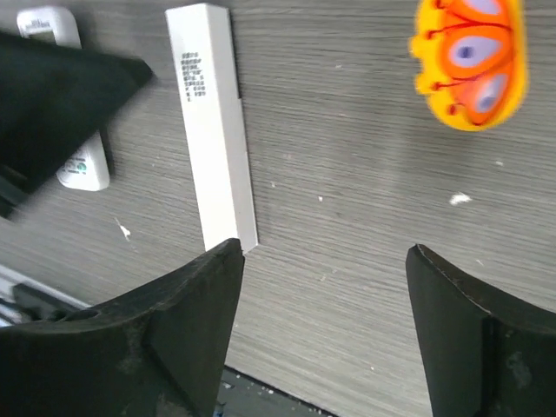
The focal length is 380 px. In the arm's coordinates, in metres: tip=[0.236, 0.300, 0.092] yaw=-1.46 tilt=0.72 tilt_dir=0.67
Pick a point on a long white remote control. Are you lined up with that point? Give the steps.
Long white remote control: at (46, 23)
Going straight down, the gripper lands at: (384, 203)
Error right in the image ≈ -0.238 m
Error up in the image ≈ 0.109 m
Image right, in the arm's axes = (cos(yaw), sin(yaw)) = (cos(-1.46), sin(-1.46)) = (0.111, -0.994)
Image up, in the arm's axes = (-sin(yaw), cos(yaw)) = (0.994, 0.111)
Move = error right × image right + error up × image up = -0.238 × (0.111, -0.994) + 0.109 × (0.994, 0.111) = (0.082, 0.249) m
Goal = tip + move = (0.236, 0.300) + (0.082, 0.249) = (0.318, 0.549) m
Length of the move = √(0.082² + 0.249²) = 0.262 m
Lined up (within 0.02 m)? 0.262 ≥ 0.02, so no
